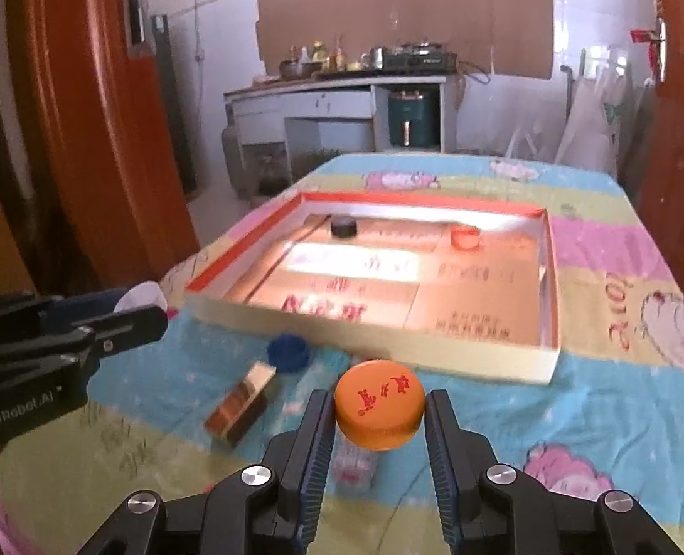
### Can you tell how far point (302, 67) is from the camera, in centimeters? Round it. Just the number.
179

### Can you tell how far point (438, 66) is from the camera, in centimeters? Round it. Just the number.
146

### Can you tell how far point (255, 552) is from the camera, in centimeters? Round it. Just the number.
5

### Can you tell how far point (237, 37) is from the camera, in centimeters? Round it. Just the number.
226

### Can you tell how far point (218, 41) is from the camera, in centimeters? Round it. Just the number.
233

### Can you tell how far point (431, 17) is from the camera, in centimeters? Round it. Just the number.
176

